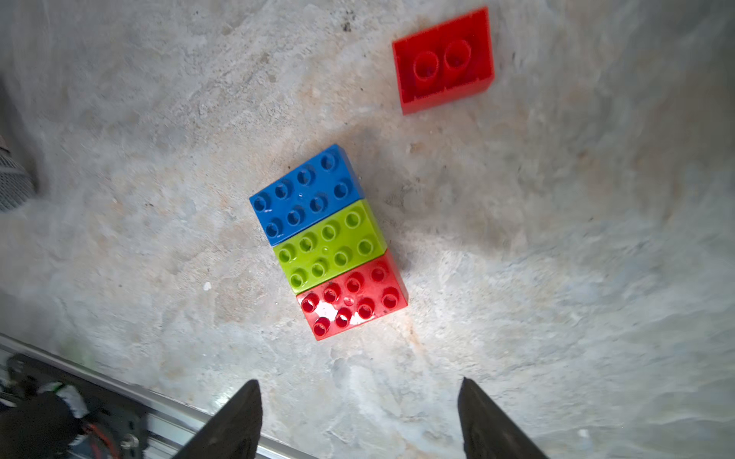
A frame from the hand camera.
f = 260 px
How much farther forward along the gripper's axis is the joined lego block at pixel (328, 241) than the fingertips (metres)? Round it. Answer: 0.08 metres.
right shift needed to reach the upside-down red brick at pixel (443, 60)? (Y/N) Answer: Y.
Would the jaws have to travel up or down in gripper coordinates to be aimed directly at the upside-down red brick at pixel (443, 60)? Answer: Up.
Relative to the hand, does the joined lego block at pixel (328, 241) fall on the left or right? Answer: Left.
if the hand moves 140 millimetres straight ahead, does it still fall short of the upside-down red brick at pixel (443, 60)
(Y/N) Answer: N.
